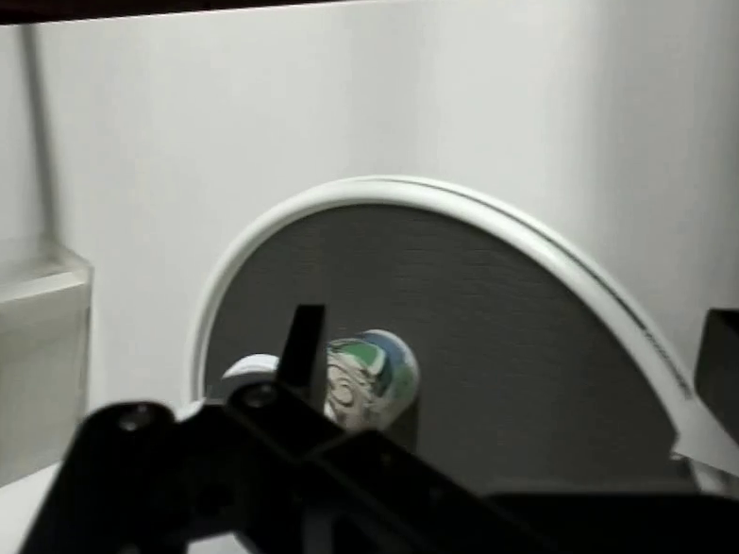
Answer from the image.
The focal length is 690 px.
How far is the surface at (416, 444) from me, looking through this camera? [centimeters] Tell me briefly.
Roughly 49.2 cm.

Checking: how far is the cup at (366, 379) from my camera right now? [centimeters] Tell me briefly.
42.4 cm from the camera.

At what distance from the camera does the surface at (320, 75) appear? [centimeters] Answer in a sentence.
It's 49.1 cm away.

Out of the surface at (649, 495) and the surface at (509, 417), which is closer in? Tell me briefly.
The surface at (649, 495).

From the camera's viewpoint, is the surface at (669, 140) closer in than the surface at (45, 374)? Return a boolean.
true

